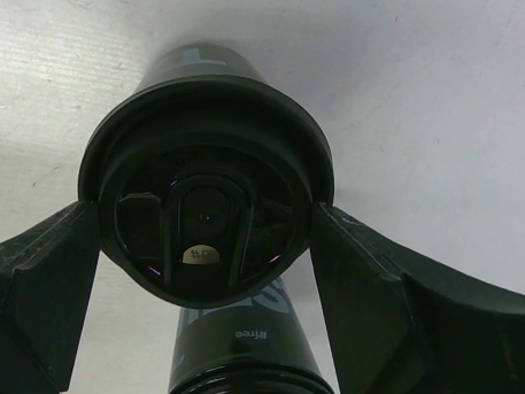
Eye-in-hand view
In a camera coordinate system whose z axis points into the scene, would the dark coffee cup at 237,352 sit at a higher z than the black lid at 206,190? yes
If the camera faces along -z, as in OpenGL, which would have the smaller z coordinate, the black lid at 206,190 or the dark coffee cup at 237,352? the dark coffee cup
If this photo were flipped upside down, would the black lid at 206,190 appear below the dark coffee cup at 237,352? yes
